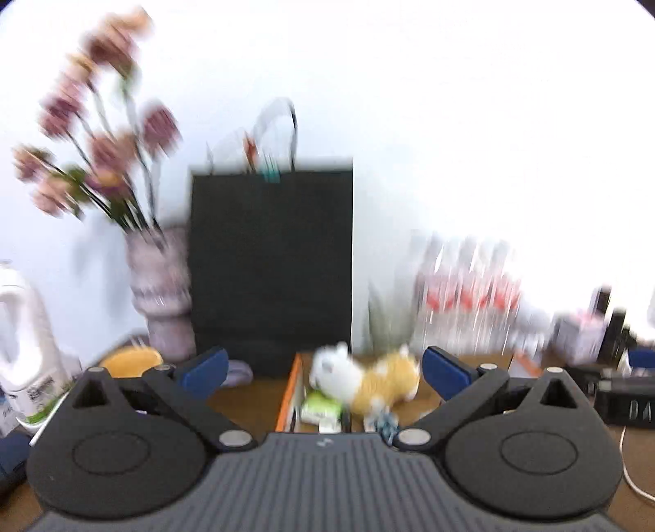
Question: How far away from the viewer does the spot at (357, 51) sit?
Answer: 44.1 centimeters

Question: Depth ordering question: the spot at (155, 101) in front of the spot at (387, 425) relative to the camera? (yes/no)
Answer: No

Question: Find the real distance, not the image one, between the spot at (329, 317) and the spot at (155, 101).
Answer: 56.9 centimeters

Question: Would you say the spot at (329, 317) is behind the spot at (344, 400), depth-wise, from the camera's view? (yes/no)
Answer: Yes

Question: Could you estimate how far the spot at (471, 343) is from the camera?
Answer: 50.3 centimeters

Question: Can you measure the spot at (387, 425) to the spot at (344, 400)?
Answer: 7.0 centimeters

